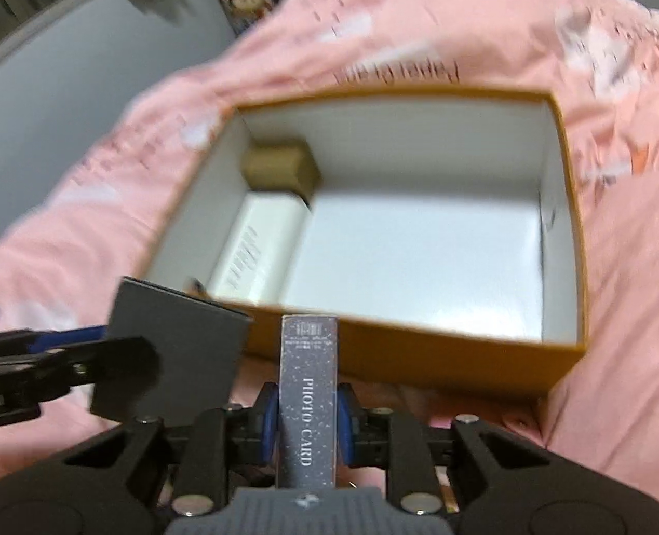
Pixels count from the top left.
The depth of the spot at pixel [24, 297] is 29.8 cm.
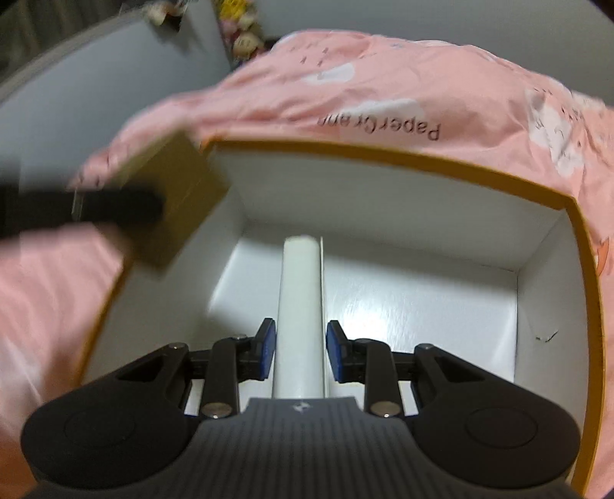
The depth of the spot at pixel [453, 75] is 32.7 cm.
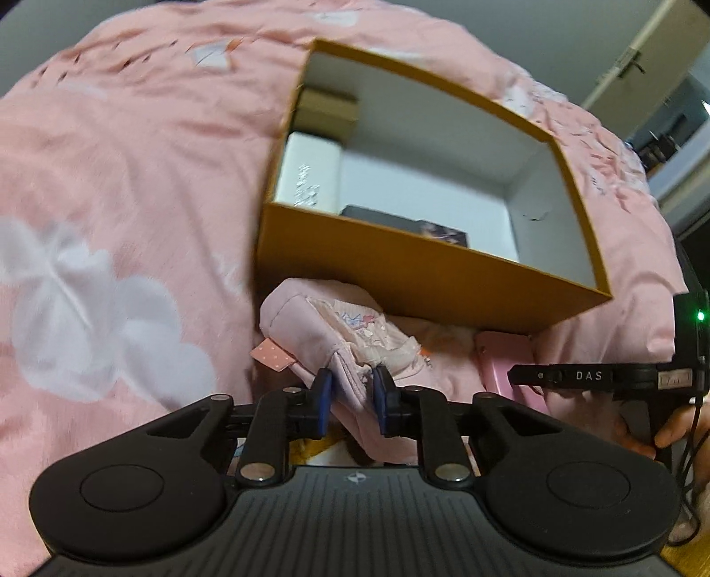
The depth of the spot at pixel [318, 167] is 28.8 cm.
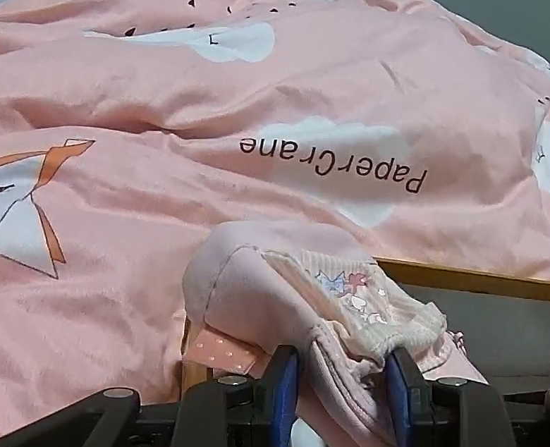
The depth of the spot at pixel [302, 367] is 14.0 cm.
